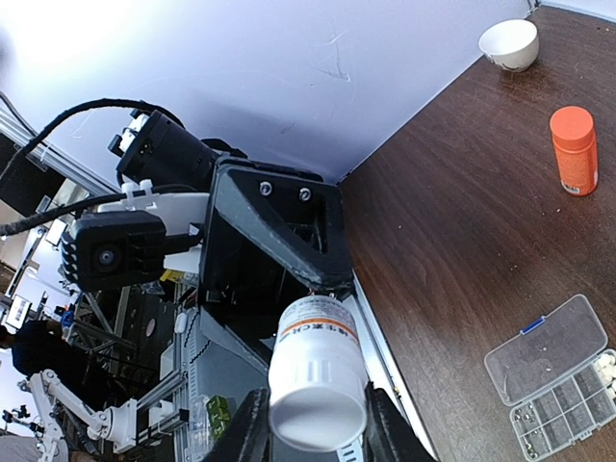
Prompt: gripper to the orange bottle: go left or go right?
Response: right

Prompt: gripper to the hinged lid: go left or go right?
Response: right

Prompt: From the gripper's perspective, how far above or below its aim is the orange bottle, in m?
Response: 0.083 up

Prompt: After going 0.097 metres forward, am I still short of the hinged lid? (Y/N)
Response: Y

